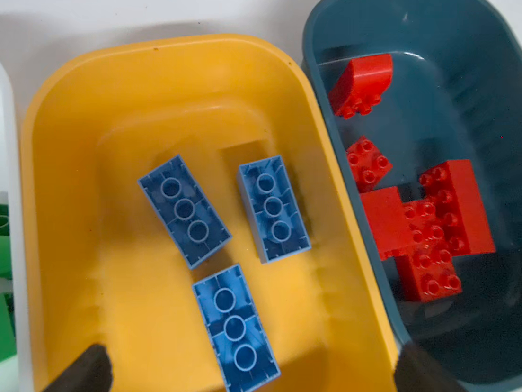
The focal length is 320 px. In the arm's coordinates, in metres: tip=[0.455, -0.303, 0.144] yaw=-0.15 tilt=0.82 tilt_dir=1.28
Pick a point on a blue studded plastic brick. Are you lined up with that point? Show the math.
Blue studded plastic brick: pixel (197, 230)
Where the gripper would land if it went straight down: (221, 328)
Gap right in the picture ≈ -0.016 m
Gap up in the picture ≈ 0.054 m
Picture right, in the arm's axes = (cos(yaw), sin(yaw)) = (cos(-0.15), sin(-0.15)) = (0.989, -0.149)
Picture up, in the arm's axes = (-sin(yaw), cos(yaw)) = (0.149, 0.989)
Move = gap right * picture right + gap up * picture up = -0.016 * (0.989, -0.149) + 0.054 * (0.149, 0.989) = (-0.008, 0.056) m
Goal = tip + move = (0.455, -0.303) + (-0.008, 0.056) = (0.447, -0.247) m
Length of the move = sqrt((-0.008)^2 + 0.056^2) = 0.057 m
Lined up (within 0.02 m)? 0.057 >= 0.02, so no
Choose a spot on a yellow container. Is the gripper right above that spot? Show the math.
Yellow container: pixel (213, 99)
Where the gripper would land if it went straight down: (221, 328)
Gap right in the picture ≈ -0.009 m
Gap up in the picture ≈ 0.148 m
Picture right, in the arm's axes = (cos(yaw), sin(yaw)) = (cos(-0.15), sin(-0.15)) = (0.989, -0.149)
Picture up, in the arm's axes = (-sin(yaw), cos(yaw)) = (0.149, 0.989)
Move = gap right * picture right + gap up * picture up = -0.009 * (0.989, -0.149) + 0.148 * (0.149, 0.989) = (0.013, 0.148) m
Goal = tip + move = (0.455, -0.303) + (0.013, 0.148) = (0.468, -0.155) m
Length of the move = sqrt(0.013^2 + 0.148^2) = 0.149 m
Lined up (within 0.02 m)? 0.149 >= 0.02, so no
